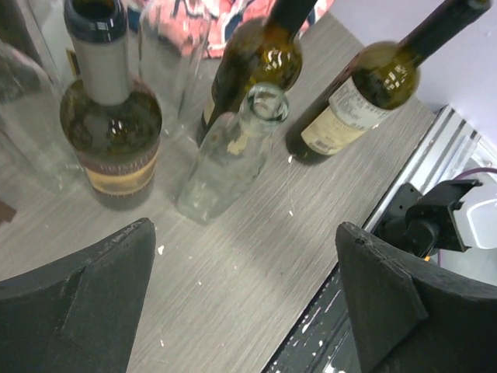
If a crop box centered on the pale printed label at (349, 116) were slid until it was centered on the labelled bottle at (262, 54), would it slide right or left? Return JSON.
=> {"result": "left"}
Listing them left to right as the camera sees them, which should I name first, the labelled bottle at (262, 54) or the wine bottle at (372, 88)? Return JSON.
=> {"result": "the labelled bottle"}
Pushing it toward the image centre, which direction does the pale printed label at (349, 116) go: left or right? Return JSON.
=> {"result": "left"}
